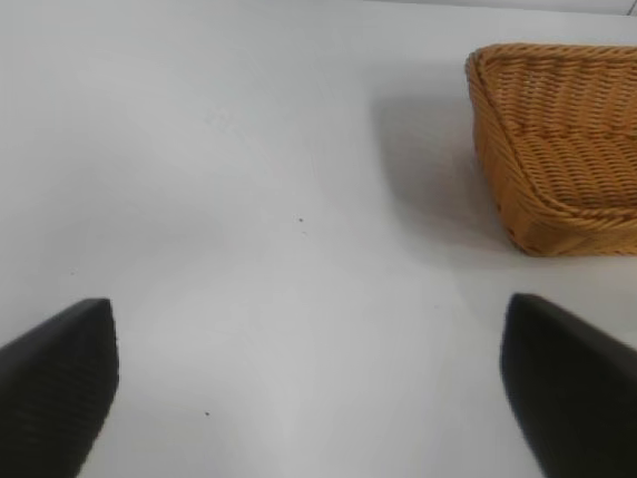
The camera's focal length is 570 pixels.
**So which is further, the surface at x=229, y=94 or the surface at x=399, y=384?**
The surface at x=229, y=94.

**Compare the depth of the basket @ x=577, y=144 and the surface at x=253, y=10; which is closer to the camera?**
The basket @ x=577, y=144.

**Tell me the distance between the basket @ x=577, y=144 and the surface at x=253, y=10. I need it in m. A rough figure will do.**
About 0.37m.

